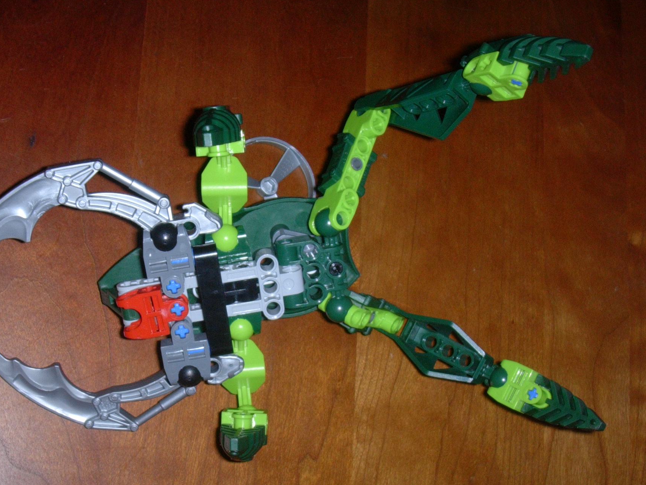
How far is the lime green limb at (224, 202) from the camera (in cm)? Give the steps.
Edge pixels: (220, 144), (230, 250)
True size ~ 3.9 cm
Size in pixels = sqrt((230 - 220)**2 + (250 - 144)**2) = 106 px
Focal length ~ 1060 px
Depth = focal length * true size / size in pixels = 1060 * 3.9 / 106 = 39.0 cm
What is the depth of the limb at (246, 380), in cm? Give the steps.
Edge pixels: (244, 318), (243, 429)
True size ~ 4.2 cm
Size in pixels = sqrt((244 - 243)**2 + (429 - 318)**2) = 111 px
Depth = focal length * true size / size in pixels = 1060 * 4.2 / 111 = 40.1 cm
